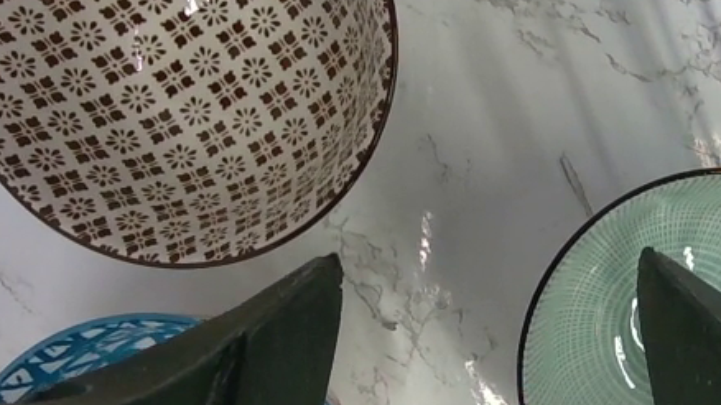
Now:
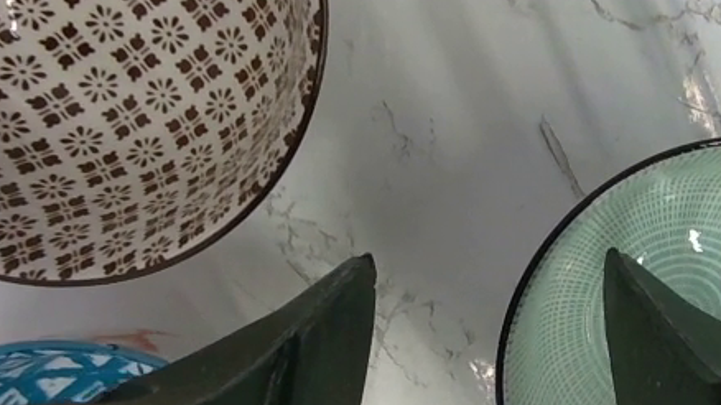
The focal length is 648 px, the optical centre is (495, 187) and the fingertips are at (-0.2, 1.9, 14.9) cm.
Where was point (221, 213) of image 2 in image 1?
[301, 214]
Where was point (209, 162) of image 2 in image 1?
[284, 177]
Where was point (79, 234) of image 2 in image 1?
[182, 229]
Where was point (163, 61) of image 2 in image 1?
[249, 94]
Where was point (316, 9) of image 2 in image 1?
[389, 55]
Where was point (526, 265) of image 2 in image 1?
[542, 275]
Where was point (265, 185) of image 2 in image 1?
[339, 192]
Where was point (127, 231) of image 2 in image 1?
[220, 228]
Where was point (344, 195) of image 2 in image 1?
[389, 213]
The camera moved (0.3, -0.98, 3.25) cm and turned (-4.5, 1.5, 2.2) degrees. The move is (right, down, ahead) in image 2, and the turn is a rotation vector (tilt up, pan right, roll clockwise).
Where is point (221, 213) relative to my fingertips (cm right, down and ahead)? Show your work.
Match in image 1: (301, 214)
Lens distortion: small
Without the rotation = (301, 214) rotated by (4.5, -1.5, -2.2) degrees = (283, 171)
Shift in x = 283 − 221 = 62 px
Pixels from centre = 283 − 495 = -212 px
Depth = (focal length × move right − pixels from centre × move ahead) ÷ shift = (648 × 0.3 − (-212) × 3.25) ÷ 62 = (194.4 − (-689)) ÷ 62 = 883.4 ÷ 62 = 14.2 cm
Right of the camera = (x − centre x) × depth ÷ focal length = (221 − 495) × 14.2 ÷ 648 = -6.0 cm
Down from the camera = (y − centre y) × depth ÷ focal length = (213 − 187) × 14.2 ÷ 648 = 0.6 cm
From the fingertips = (right, down, depth) − fingertips = (-6.0, 0.6, 14.2) − (-0.2, 1.9, 14.9) = (-5.8, -1.3, -0.7) cm
Between the fingers? no
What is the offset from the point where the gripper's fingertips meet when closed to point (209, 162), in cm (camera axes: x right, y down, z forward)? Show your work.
Match in image 1: (284, 177)
Lens distortion: small
Without the rotation = (284, 177) rotated by (4.5, -1.5, -2.2) degrees = (263, 134)
Shift in x = 263 − 209 = 54 px
Pixels from centre = 263 − 495 = -232 px
Depth = (focal length × move right − pixels from centre × move ahead) ÷ shift = (648 × 0.3 − (-232) × 3.25) ÷ 54 = (194.4 − (-754)) ÷ 54 = 948.4 ÷ 54 = 17.6 cm
Right of the camera = (x − centre x) × depth ÷ focal length = (209 − 495) × 17.6 ÷ 648 = -7.8 cm
Down from the camera = (y − centre y) × depth ÷ focal length = (162 − 187) × 17.6 ÷ 648 = -0.7 cm
From the fingertips = (right, down, depth) − fingertips = (-7.8, -0.7, 17.6) − (-0.2, 1.9, 14.9) = (-7.6, -2.6, 2.7) cm
Between the fingers? no
